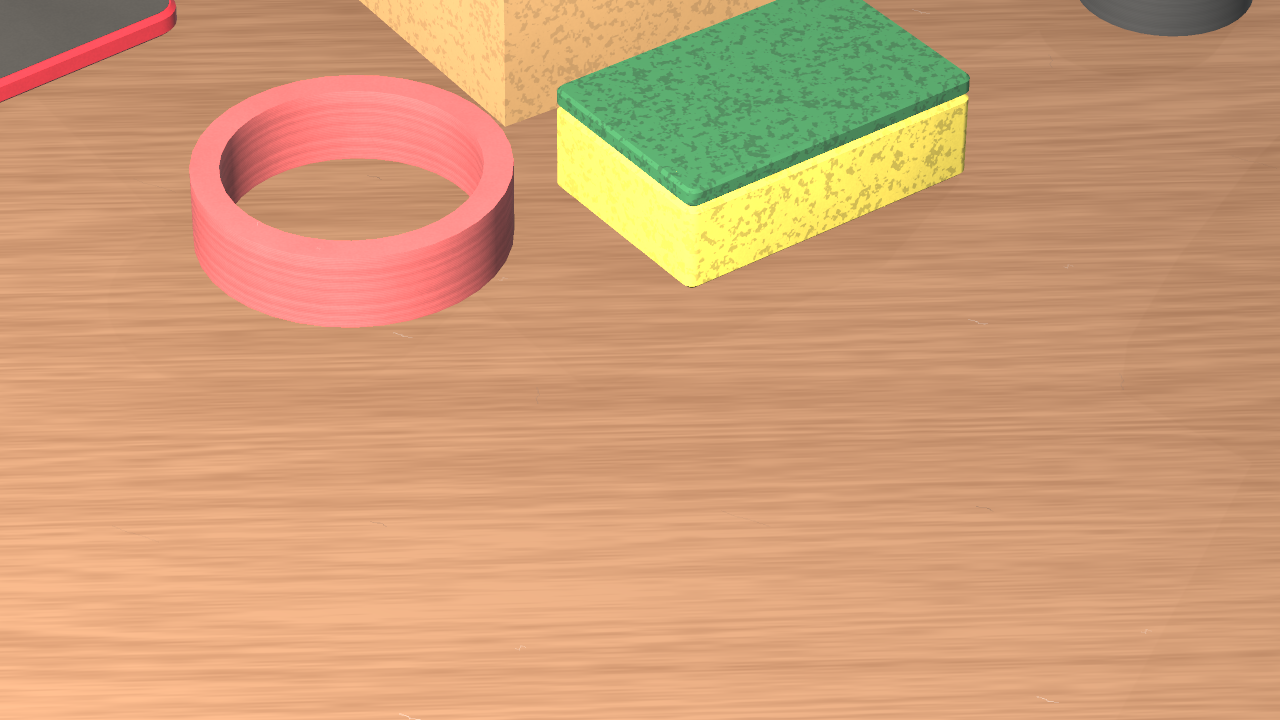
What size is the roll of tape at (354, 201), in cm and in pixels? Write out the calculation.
True span ≈ 9.1 cm
Edge pixels: (191, 201), (513, 201)
Span in pixels = 513 - 191 = 322 px
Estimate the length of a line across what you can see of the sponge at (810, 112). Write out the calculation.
True span ≈ 11.4 cm
Edge pixels: (583, 204), (945, 59)
Span in pixels = √((945 - 583)² + (204 - 59)²) = 390 px
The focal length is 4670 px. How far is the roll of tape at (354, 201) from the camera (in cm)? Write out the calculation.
Distance = focal length · true span / span in pixels = 4670 · 9.1 / 322 = 132.0 cm
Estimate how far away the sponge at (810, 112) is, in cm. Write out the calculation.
Distance = focal length · true span / span in pixels = 4670 · 11.4 / 390 = 136.5 cm
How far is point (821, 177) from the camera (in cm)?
134.0
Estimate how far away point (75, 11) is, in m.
1.432
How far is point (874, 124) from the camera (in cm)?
134.3
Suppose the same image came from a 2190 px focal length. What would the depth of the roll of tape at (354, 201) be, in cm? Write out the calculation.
Distance = focal length · true span / span in pixels = 2190 · 9.1 / 322 = 61.9 cm
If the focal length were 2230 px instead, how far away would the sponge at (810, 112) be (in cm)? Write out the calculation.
Distance = focal length · true span / span in pixels = 2230 · 11.4 / 390 = 65.2 cm
